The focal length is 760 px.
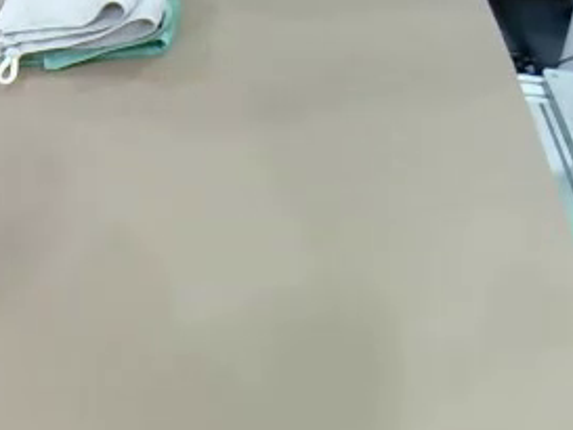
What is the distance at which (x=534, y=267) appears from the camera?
1.918 feet

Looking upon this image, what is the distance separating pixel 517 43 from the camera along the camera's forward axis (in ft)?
8.103

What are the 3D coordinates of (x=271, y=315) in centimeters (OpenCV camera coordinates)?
(-1.0, 7.2, 54.1)

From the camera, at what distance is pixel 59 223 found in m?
0.601

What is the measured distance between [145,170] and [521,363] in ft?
1.134

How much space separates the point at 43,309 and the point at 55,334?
2.7 cm

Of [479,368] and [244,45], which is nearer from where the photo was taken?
[479,368]

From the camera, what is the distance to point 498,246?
0.600 m

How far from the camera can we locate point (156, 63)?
764 millimetres

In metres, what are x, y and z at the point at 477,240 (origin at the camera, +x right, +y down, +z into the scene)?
(0.154, 0.017, 0.602)

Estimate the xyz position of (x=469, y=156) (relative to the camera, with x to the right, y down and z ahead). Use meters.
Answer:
(0.165, -0.056, 0.676)

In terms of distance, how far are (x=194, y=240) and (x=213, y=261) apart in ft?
0.086

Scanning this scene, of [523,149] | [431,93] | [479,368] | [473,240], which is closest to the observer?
[479,368]

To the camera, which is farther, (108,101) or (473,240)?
(108,101)

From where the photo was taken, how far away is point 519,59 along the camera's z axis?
7.817 ft

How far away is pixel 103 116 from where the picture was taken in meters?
0.700

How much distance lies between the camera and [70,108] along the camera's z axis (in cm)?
71.3

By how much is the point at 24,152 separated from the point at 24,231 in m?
0.104

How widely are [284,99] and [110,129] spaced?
0.166 meters

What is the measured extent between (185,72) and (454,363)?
40.5 centimetres

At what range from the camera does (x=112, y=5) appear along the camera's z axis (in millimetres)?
744

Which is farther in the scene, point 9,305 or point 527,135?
point 527,135

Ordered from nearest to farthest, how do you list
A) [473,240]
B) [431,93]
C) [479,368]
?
[479,368] < [473,240] < [431,93]
